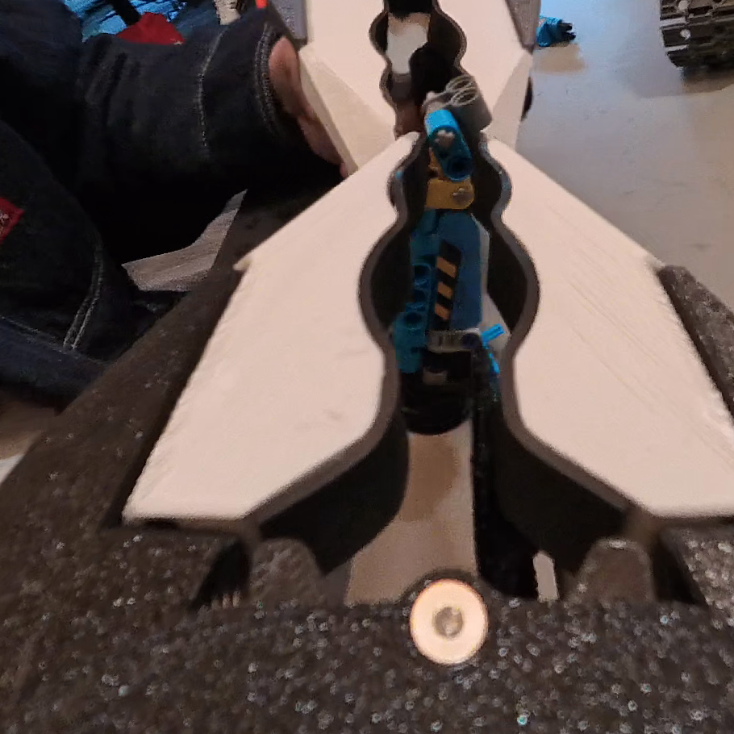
How far away from the viewer does the spot at pixel (428, 70) sit, in cm? Digits only.
21

Guess how far the spot at pixel (144, 47) is from the lens. Use cm. Digits only.
41

how far between the spot at pixel (16, 47) and the spot at pixel (39, 327)
Use cm. Digits only.
17

How far off is the spot at pixel (82, 547) from whoever took this picture, in cm? Digits only.
7

Of the spot at pixel (628, 157) and the spot at pixel (627, 300), which sits deeper in the scene?
spot at pixel (628, 157)

Depth reading at the spot at pixel (39, 327), in cm? Digits only.
40

